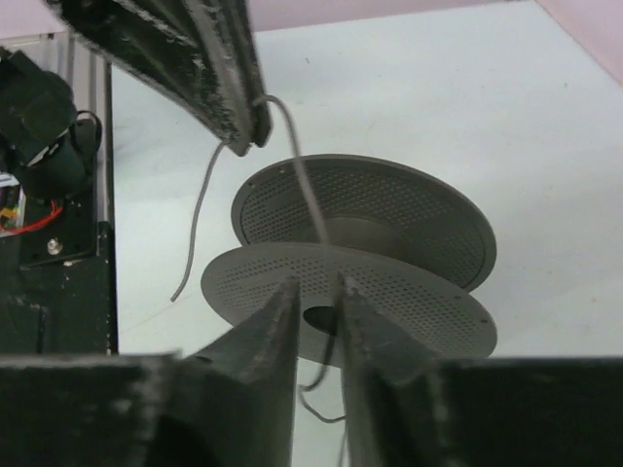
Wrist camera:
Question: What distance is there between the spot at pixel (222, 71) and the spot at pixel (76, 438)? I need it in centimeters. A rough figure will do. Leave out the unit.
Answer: 12

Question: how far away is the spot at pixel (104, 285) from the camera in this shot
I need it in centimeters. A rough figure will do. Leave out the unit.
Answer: 41

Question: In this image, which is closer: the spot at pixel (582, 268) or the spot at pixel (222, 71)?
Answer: spot at pixel (222, 71)

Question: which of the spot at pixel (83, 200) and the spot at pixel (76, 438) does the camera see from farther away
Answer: spot at pixel (83, 200)

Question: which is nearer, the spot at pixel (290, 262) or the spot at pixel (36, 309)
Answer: spot at pixel (290, 262)

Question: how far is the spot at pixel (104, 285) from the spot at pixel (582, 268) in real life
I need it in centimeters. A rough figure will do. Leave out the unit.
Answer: 49

